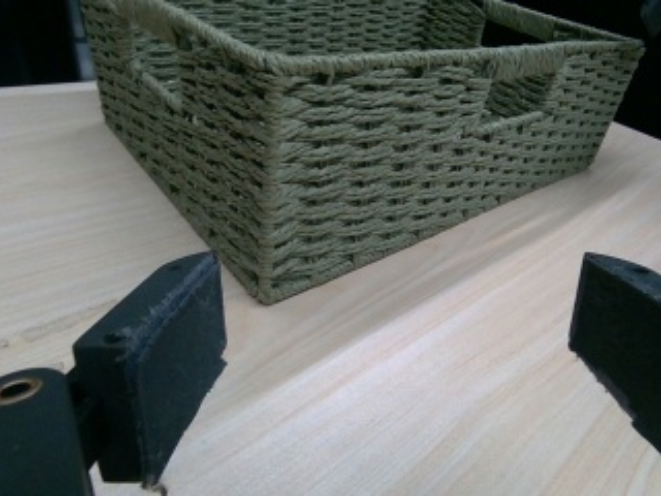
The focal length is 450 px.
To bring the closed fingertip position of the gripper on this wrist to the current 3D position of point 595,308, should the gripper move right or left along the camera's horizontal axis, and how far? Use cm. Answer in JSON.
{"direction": "right", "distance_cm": 3.6}

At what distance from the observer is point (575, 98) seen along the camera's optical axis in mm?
337

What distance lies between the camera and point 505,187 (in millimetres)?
337

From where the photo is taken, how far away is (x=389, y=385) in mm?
203

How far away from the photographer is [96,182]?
0.308 meters

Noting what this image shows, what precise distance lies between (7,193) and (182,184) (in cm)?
11.2

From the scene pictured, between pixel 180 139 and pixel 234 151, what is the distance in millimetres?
66

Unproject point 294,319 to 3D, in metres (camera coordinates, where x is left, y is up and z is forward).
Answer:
(0.018, -0.036, 0.230)

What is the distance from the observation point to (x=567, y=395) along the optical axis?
0.680 ft

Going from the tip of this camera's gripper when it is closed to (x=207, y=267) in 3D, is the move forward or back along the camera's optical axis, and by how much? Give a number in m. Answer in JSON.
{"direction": "back", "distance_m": 0.018}

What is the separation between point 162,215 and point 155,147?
0.046 metres

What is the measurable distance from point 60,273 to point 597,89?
0.405 meters

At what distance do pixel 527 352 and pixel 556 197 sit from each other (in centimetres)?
19.8

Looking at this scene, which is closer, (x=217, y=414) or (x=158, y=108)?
(x=217, y=414)

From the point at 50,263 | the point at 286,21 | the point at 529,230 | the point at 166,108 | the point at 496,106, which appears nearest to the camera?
the point at 50,263

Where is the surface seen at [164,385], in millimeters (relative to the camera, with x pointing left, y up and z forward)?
(28, -23, 76)

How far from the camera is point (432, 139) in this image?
250 mm

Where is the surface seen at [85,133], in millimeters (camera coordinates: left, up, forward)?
(191, 90, 362)

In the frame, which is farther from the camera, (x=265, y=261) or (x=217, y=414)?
(x=265, y=261)

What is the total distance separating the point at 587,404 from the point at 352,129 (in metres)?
0.171

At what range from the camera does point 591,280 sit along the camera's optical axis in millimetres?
87

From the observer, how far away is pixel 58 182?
30.5cm

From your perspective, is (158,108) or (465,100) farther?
(158,108)

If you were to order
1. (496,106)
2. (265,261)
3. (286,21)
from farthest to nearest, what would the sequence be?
(496,106), (286,21), (265,261)

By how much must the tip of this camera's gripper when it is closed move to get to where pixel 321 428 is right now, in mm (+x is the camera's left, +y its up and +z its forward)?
(21, -66, 71)

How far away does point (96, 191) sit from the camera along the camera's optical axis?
30.1cm

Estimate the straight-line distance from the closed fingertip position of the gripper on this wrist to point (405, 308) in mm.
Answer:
137
